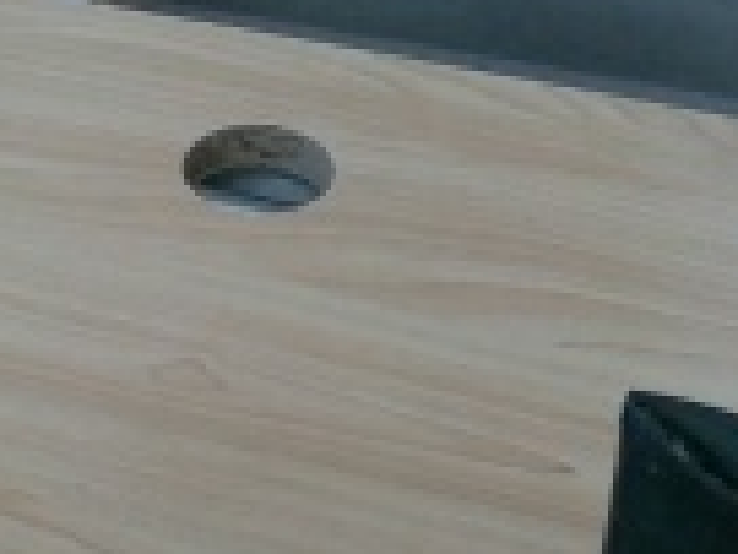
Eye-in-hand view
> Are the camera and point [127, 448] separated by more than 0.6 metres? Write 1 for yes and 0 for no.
0
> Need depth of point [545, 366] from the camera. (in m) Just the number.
0.334
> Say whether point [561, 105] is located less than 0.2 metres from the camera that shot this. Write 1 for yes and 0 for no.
0
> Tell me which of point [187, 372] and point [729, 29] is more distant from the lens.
point [729, 29]
